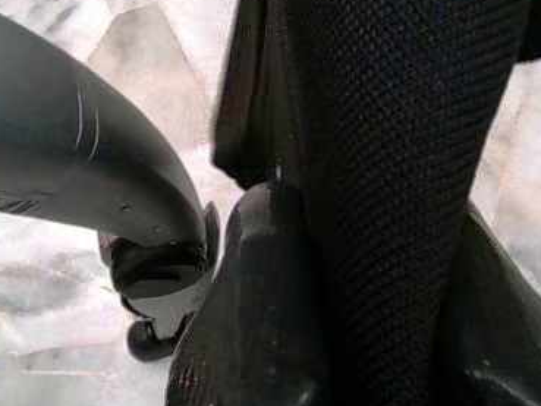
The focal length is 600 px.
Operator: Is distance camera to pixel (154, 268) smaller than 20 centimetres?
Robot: No.
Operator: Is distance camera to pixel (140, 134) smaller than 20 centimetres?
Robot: No.
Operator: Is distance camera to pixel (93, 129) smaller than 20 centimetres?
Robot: No.
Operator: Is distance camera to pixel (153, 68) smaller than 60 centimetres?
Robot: No.
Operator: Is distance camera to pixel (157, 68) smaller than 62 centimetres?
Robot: No.
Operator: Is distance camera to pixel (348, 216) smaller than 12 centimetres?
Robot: Yes.
